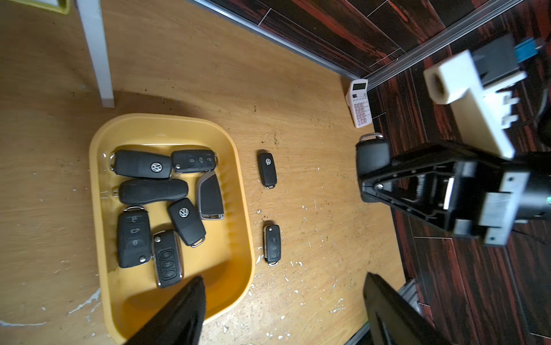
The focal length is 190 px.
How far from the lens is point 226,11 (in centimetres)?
42.5

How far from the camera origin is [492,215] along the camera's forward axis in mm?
144

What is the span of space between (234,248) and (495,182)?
0.316 meters

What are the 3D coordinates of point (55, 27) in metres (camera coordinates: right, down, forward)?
(-0.294, -0.178, 0.250)

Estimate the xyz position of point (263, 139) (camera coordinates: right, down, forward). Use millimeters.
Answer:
(-41, -71, 426)

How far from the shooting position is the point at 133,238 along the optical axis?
24.4 cm

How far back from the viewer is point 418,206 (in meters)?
0.179

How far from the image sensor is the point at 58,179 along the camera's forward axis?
0.745 feet

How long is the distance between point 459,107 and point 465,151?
36 mm

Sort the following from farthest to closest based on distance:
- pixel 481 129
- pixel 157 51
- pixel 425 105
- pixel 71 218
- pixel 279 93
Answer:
pixel 425 105
pixel 279 93
pixel 157 51
pixel 71 218
pixel 481 129

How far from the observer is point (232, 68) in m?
0.411

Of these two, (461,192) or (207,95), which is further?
(207,95)

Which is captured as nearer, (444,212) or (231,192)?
(444,212)

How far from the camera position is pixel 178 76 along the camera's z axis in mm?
337

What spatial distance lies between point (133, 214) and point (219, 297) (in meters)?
0.157

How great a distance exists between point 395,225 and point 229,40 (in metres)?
0.781

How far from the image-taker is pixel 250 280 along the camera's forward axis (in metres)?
0.281

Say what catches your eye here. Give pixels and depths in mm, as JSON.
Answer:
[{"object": "black car key", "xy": [372, 155], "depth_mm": 192}]
